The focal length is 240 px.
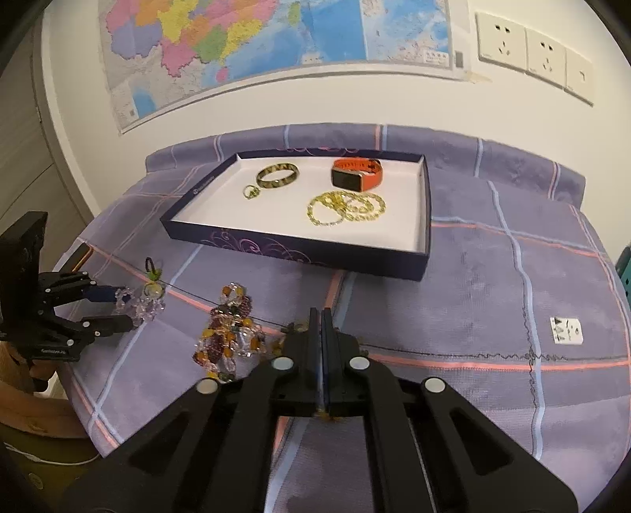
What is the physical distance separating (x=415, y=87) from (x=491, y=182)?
0.609 feet

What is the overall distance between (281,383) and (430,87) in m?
0.412

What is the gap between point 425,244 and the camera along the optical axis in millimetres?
177

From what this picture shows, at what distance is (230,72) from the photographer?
1.147 ft

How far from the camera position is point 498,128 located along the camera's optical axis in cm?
27.3

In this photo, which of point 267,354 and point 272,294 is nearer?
point 267,354

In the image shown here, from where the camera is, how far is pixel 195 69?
35.3 centimetres

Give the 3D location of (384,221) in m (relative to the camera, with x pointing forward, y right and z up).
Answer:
(0.240, 0.068, 0.034)

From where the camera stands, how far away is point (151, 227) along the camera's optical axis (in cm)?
30.6

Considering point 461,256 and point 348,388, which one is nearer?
point 348,388

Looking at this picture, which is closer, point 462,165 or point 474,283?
point 474,283

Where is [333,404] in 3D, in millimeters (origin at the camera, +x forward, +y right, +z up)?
(64, 5, -46)

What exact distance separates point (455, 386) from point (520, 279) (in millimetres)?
121

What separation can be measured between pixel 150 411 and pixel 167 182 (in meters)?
0.433

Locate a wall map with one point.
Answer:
[236,47]

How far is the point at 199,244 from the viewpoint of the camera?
257mm

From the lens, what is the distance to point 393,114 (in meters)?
0.335

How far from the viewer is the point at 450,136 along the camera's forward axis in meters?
0.311
